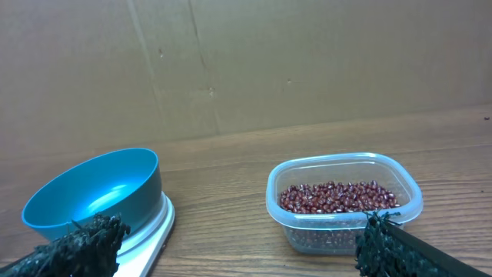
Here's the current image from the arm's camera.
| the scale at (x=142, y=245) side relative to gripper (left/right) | Left. |
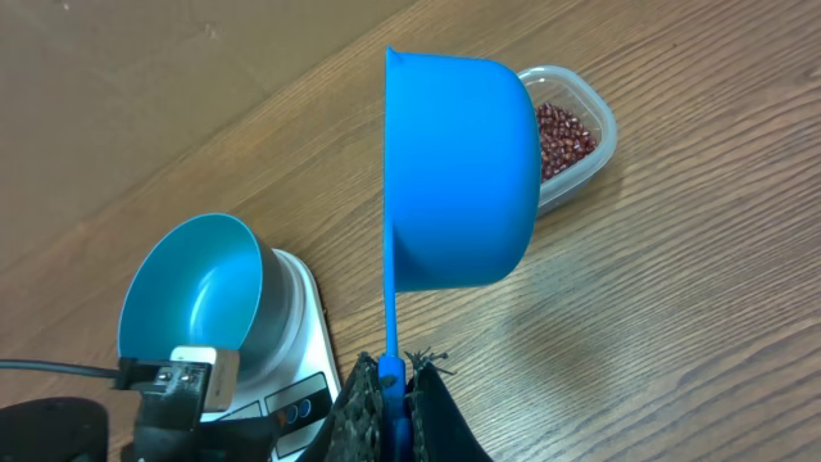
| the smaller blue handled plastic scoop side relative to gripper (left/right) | Right. |
